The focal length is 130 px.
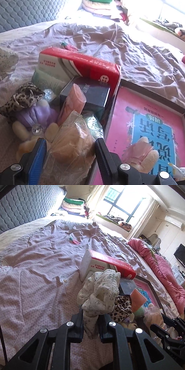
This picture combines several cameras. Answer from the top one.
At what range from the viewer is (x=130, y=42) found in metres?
0.782

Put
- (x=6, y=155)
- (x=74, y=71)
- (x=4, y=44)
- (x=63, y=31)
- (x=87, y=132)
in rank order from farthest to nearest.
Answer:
(x=63, y=31)
(x=4, y=44)
(x=74, y=71)
(x=6, y=155)
(x=87, y=132)

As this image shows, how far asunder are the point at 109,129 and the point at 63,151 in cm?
15.0

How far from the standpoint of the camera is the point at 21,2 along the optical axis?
64.7 centimetres

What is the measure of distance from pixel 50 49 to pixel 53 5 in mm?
1023

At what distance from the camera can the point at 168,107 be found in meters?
0.334

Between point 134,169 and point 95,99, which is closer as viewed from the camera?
point 134,169

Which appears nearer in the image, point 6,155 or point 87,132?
point 87,132

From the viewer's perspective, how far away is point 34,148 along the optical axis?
0.091m

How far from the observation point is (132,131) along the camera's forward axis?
0.250 meters

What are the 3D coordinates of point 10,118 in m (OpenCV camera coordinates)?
(-0.115, 0.036, 0.164)

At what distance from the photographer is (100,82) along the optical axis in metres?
0.258

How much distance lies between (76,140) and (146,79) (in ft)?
1.379

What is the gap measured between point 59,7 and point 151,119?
1297 millimetres

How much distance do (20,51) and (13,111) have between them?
1.142 ft

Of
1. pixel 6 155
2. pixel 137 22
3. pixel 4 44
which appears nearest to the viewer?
pixel 6 155

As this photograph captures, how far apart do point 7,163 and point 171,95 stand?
483mm

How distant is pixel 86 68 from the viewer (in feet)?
0.861

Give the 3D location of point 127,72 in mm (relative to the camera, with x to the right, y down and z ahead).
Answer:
(128, -75, 477)

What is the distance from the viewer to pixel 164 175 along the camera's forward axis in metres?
0.065

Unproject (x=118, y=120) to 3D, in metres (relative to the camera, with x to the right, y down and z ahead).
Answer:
(0.053, 0.054, 0.264)

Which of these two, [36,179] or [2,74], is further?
[2,74]

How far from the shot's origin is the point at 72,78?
25.4 centimetres
